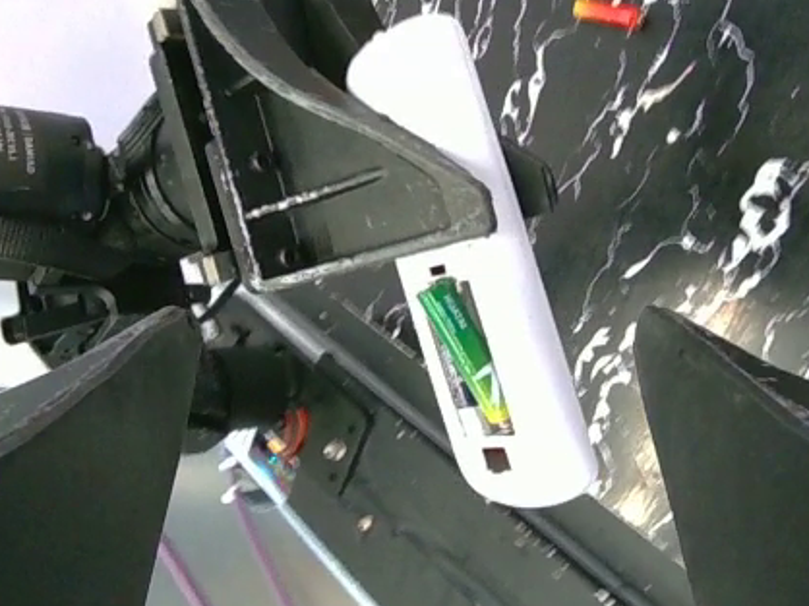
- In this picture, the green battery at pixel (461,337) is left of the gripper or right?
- Right.
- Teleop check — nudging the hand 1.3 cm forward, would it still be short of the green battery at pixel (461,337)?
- Yes.
